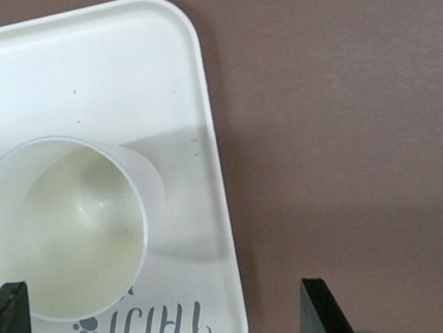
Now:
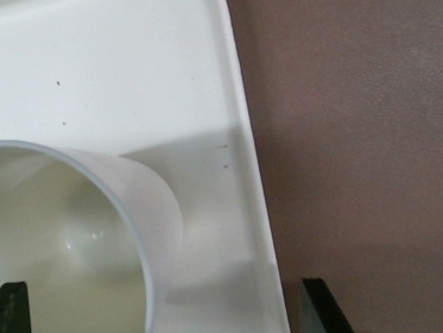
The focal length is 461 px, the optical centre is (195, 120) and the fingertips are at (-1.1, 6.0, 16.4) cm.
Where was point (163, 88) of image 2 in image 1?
[151, 97]
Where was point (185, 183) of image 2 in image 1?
[167, 166]
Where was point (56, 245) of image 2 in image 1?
[73, 210]
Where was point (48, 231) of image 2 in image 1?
[67, 199]
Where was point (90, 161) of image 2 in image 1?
[101, 150]
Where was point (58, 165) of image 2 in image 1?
[77, 153]
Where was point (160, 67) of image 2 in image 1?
[150, 82]
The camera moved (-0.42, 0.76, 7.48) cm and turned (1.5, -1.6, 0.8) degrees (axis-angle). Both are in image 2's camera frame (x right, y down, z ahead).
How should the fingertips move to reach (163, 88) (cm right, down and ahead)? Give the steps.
Same point in image 1: (151, 97)
Lens distortion: small
Without the rotation = (151, 97) rotated by (-1.5, 1.6, -0.8) degrees = (164, 110)
Shift in y = 110 − 88 = 22 px
Pixels from centre = 110 − 120 = -10 px
Depth = (focal length × move down − pixels from centre × move ahead) ÷ shift = (461 × 0.76 − (-10) × 7.48) ÷ 22 = (350.36 − (-74.8)) ÷ 22 = 425.16 ÷ 22 = 19.3 cm
Right of the camera = (x − centre x) × depth ÷ focal length = (163 − 195) × 19.3 ÷ 461 = -1.3 cm
Down from the camera = (y − centre y) × depth ÷ focal length = (88 − 120) × 19.3 ÷ 461 = -1.3 cm
Offset = (right, down, depth) − fingertips = (-1.3, -1.3, 19.3) − (-1.1, 6.0, 16.4) = (-0.2, -7.3, 2.9) cm
If I closed now, would that point be between the fingertips? no
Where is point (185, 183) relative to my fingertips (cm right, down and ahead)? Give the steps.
Same point in image 1: (167, 166)
Lens distortion: small
Without the rotation = (167, 166) rotated by (-1.5, 1.6, -0.8) degrees = (181, 178)
Shift in y = 178 − 183 = -5 px, too small to triangulate
Depth ≈ 19.3 cm
Right of the camera = (x − centre x) × depth ÷ focal length = (185 − 195) × 19.3 ÷ 461 = -0.4 cm
Down from the camera = (y − centre y) × depth ÷ focal length = (183 − 120) × 19.3 ÷ 461 = 2.6 cm
Offset = (right, down, depth) − fingertips = (-0.4, 2.6, 19.3) − (-1.1, 6.0, 16.4) = (0.7, -3.4, 2.9) cm
If I closed now, would that point be between the fingertips? no
